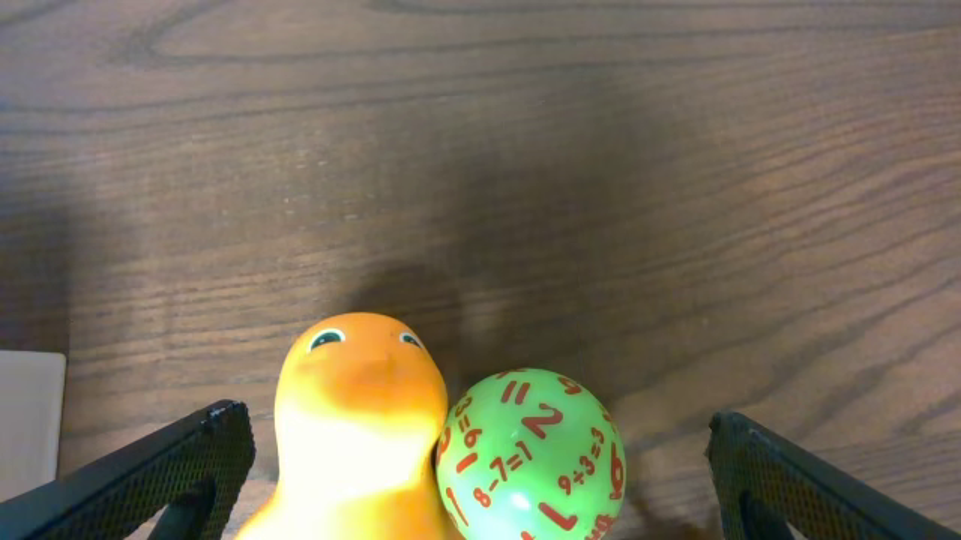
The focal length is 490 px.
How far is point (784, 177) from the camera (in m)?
0.236
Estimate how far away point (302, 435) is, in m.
0.153
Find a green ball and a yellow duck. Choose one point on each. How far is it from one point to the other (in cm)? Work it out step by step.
Green ball: pixel (532, 473), depth: about 14.4 cm
Yellow duck: pixel (362, 395), depth: about 15.2 cm
Gap in the image plane: about 5.6 cm
Depth gap = 15.2 - 14.4 = 0.8 cm
Straight-line distance = sqrt(gap in the image plane^2 + depth gap^2) = sqrt(5.6^2 + 0.8^2) = 5.7 cm
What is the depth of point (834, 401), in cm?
21.0
